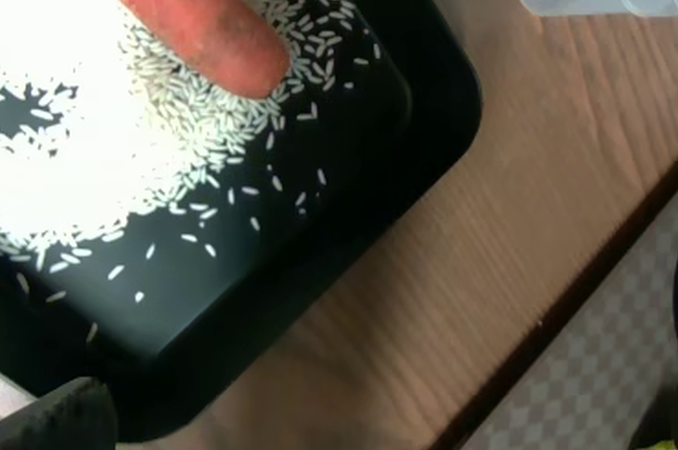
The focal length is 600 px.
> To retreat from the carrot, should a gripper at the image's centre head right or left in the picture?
right
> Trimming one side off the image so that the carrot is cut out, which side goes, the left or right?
left
